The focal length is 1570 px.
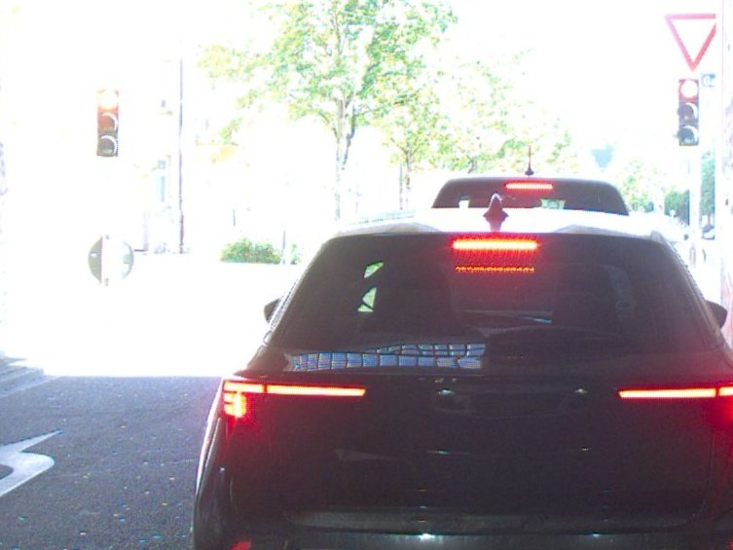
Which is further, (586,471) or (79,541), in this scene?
(79,541)

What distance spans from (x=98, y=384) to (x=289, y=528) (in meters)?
10.5

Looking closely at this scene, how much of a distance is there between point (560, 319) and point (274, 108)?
56558mm

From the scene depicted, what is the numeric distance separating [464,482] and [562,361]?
0.41 m

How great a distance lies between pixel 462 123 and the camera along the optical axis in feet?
220

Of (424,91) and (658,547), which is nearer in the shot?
(658,547)

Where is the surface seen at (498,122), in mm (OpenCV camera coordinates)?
(6427, -7108, 76274)

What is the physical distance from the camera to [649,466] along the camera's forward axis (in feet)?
14.3

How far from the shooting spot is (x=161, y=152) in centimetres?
6000

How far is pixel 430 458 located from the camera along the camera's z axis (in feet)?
14.1

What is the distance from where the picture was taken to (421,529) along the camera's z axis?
421cm

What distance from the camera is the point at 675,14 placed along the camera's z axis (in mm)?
19284

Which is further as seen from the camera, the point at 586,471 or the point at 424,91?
the point at 424,91

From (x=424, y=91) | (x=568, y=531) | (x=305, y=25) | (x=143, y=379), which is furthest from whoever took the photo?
(x=424, y=91)

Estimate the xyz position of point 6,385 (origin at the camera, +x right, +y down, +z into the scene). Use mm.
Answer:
(-3075, 909, 14134)

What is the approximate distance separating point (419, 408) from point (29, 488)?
17.2ft

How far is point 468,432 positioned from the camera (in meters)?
4.26

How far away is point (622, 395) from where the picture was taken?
4.26 meters

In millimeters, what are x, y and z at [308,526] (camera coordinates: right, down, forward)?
(-157, 661, 4421)

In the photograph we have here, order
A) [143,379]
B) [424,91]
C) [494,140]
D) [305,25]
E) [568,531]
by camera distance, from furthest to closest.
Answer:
[494,140]
[424,91]
[305,25]
[143,379]
[568,531]

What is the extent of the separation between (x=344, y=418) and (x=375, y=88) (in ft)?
173

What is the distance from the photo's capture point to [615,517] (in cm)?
421

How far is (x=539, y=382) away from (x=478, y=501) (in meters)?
0.36
